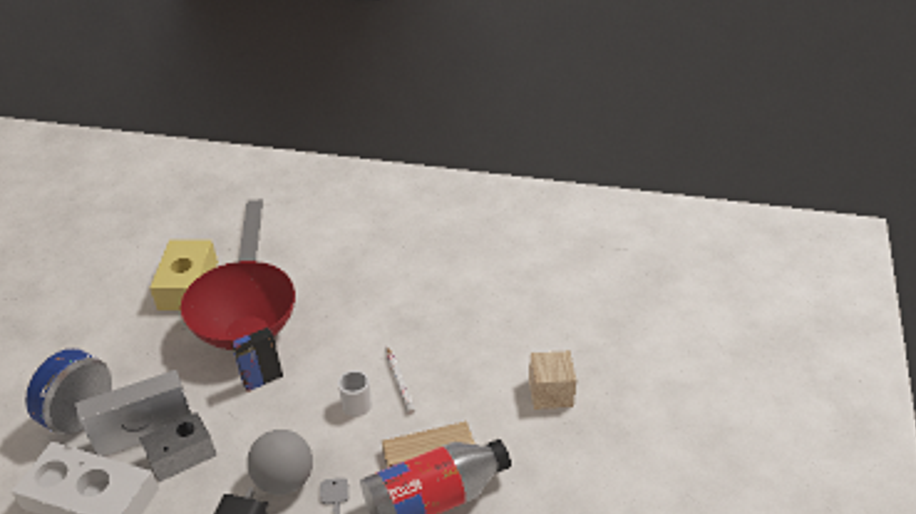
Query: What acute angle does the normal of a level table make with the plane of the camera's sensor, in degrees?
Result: 41
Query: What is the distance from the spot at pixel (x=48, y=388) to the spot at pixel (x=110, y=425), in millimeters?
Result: 69
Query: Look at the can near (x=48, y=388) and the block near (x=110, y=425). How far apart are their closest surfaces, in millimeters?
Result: 17
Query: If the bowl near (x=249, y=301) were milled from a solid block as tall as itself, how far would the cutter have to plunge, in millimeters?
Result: 52
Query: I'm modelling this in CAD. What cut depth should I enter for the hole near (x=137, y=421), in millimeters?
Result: 5
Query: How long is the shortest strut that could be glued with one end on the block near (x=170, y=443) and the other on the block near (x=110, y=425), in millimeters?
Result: 13
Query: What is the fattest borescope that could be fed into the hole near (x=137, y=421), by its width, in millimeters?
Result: 31
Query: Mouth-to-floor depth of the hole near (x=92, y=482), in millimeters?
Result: 20
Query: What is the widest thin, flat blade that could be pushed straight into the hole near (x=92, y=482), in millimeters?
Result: 32
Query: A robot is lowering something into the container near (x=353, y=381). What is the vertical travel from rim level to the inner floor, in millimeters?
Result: 31
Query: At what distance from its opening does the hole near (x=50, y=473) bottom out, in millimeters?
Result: 11
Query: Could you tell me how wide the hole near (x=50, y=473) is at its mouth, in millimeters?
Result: 32
